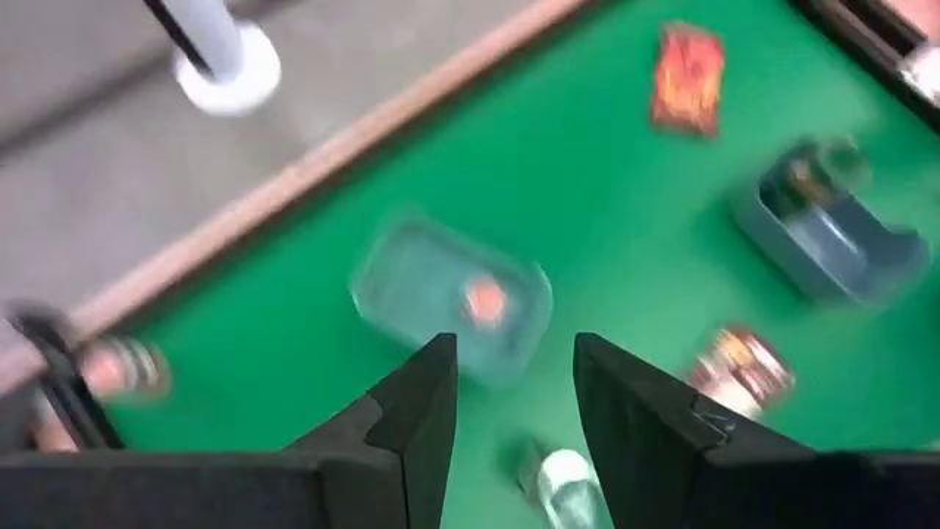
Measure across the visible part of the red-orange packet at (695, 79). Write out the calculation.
True size: about 7.5 cm
Edges: (655, 75), (720, 82)
Apparent size = sqrt((720 - 655)^2 + (82 - 75)^2) = 65 px
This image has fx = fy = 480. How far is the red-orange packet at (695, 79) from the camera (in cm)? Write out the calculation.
Depth = focal length * true size / apparent size = 480 * 7.5 / 65 = 55.4 cm
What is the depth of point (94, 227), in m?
1.325
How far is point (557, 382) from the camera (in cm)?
44.3
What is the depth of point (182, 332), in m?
0.439
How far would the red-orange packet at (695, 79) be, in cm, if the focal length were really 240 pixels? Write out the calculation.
Depth = focal length * true size / apparent size = 240 * 7.5 / 65 = 27.7 cm
